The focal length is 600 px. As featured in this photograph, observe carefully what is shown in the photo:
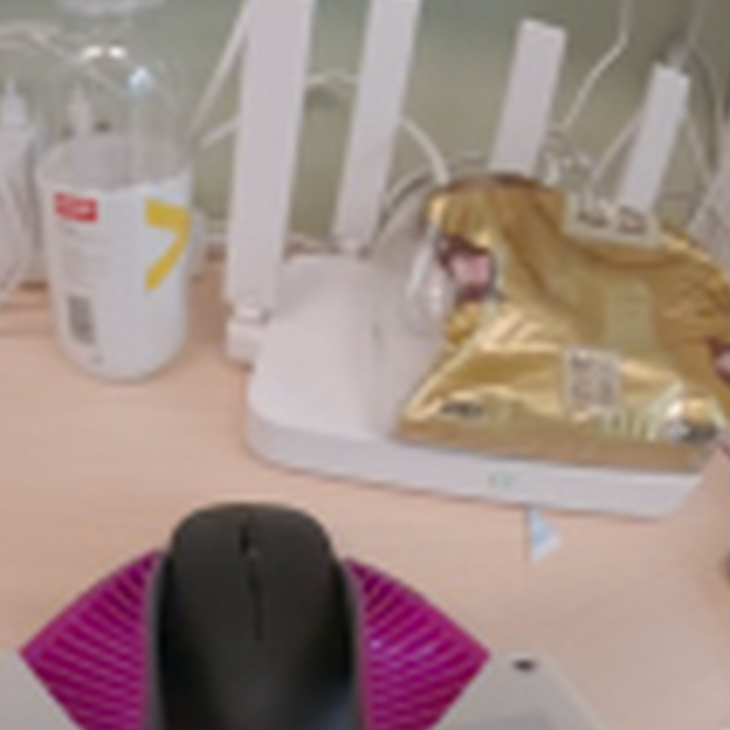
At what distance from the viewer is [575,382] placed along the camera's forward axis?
0.227 metres

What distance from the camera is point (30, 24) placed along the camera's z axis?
26.4 centimetres

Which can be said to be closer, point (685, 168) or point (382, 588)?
point (382, 588)

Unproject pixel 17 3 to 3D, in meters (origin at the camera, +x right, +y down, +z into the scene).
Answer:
(-0.187, -0.208, 0.254)

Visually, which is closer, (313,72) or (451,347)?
(451,347)

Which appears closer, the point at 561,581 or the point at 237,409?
the point at 561,581

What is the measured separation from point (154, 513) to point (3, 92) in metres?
0.262

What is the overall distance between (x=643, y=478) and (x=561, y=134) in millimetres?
236

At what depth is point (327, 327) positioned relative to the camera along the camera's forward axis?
0.921ft

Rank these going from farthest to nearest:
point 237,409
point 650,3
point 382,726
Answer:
point 650,3, point 237,409, point 382,726

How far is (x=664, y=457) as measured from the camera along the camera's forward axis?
0.240 meters

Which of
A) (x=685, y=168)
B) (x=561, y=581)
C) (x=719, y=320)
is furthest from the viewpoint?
(x=685, y=168)

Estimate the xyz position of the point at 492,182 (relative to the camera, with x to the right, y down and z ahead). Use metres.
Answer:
(0.049, -0.067, 0.215)

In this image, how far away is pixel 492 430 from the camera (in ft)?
0.746

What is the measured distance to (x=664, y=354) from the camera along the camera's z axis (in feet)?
0.737

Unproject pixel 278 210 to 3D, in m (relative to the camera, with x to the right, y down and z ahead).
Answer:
(-0.034, -0.063, 0.239)

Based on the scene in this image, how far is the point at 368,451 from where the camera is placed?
24.0 cm

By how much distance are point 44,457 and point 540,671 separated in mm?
214

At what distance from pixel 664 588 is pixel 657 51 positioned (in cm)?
33.9

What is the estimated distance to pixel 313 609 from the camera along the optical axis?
13.2 centimetres

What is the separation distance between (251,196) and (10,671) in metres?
0.195

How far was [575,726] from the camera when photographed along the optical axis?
0.270ft

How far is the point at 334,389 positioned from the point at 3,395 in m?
0.156
